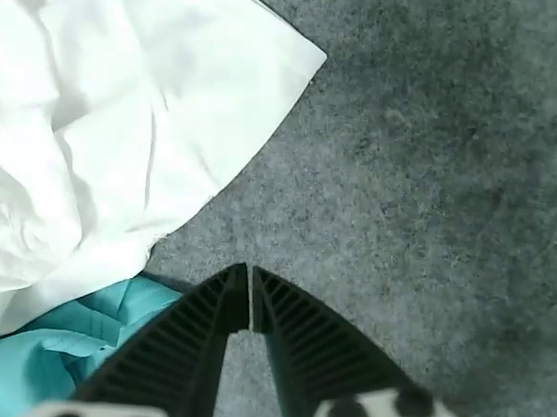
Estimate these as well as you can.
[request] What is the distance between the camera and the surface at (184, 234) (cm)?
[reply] 24.3
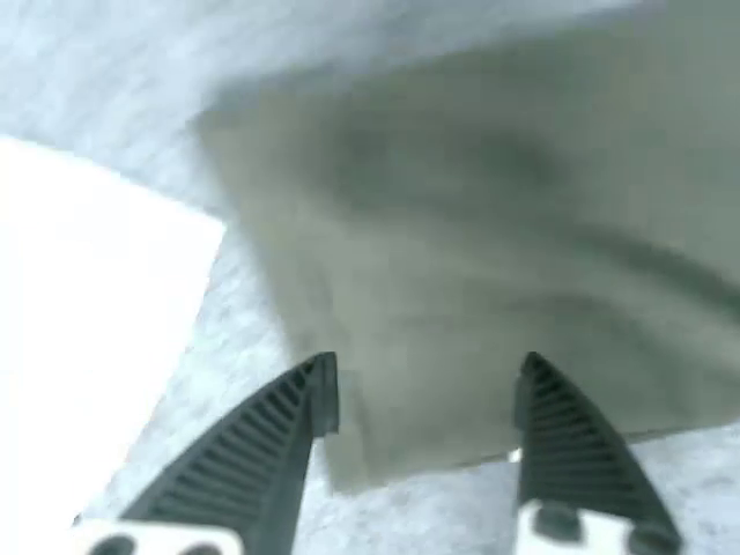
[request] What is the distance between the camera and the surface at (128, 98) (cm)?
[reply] 14.9
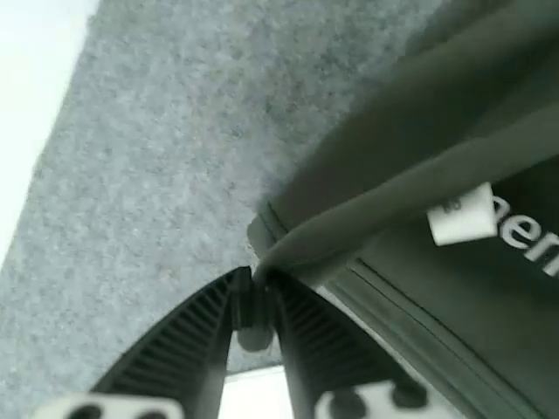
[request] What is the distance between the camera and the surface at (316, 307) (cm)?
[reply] 10.9
